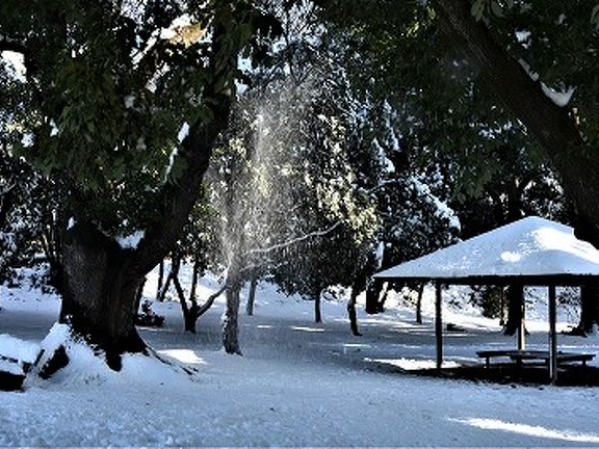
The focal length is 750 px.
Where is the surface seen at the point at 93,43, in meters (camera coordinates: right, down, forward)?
(-1.93, -1.69, 6.92)

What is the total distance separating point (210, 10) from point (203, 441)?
4664 mm

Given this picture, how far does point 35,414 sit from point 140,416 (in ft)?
4.26

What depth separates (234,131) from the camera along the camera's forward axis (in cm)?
1941

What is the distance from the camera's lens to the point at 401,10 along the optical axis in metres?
9.31

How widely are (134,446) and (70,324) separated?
623 centimetres

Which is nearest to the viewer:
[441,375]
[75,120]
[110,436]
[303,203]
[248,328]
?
[75,120]

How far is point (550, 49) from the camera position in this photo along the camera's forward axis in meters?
6.80

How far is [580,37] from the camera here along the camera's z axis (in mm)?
6931

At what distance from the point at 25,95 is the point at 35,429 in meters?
8.61

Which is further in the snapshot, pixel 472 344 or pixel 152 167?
pixel 472 344

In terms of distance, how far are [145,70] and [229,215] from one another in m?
11.2

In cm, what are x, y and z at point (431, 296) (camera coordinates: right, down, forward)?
(1083, 595, 6166)

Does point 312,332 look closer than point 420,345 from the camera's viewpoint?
No

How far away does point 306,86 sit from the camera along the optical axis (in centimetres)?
2059

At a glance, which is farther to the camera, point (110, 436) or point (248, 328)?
point (248, 328)

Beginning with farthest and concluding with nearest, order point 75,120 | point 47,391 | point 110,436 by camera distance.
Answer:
point 47,391, point 110,436, point 75,120

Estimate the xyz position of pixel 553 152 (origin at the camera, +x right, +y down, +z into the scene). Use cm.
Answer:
(192, -55, 568)

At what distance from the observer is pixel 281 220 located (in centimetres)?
2145

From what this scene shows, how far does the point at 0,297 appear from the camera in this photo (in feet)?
136

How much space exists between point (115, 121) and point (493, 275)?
12252 millimetres

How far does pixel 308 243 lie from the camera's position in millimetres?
23275

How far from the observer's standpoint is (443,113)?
9671 mm
